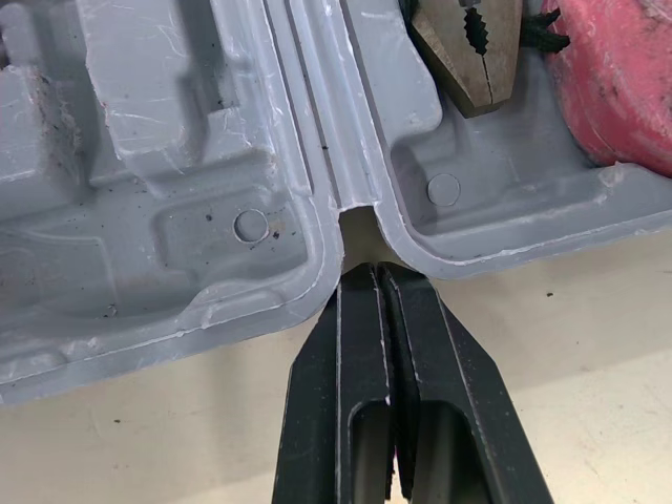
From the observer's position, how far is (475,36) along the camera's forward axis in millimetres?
95

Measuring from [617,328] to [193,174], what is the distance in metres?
0.122

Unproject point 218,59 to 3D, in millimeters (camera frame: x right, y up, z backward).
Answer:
(-29, 48, -102)

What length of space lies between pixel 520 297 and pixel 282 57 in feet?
0.281

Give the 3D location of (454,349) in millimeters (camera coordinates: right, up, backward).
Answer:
(19, -16, -65)

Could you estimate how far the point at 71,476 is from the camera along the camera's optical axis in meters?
0.110

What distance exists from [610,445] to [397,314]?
3.48 inches

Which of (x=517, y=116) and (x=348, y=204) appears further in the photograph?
(x=517, y=116)

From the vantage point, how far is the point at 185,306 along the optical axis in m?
0.094

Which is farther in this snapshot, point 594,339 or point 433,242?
point 594,339

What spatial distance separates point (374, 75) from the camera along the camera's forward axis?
3.52 inches

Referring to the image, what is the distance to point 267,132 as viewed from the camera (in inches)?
3.90

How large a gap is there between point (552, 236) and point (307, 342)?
56 mm

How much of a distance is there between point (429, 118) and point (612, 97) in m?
0.042

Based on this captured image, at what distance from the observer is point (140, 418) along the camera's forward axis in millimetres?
111

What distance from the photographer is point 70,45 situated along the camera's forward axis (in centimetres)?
10.3

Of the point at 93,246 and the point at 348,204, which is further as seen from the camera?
the point at 93,246

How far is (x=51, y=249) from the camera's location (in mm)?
103

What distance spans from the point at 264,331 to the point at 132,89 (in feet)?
0.201

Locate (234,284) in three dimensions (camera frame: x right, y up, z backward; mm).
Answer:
(-22, -7, -89)

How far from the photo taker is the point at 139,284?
0.103 m
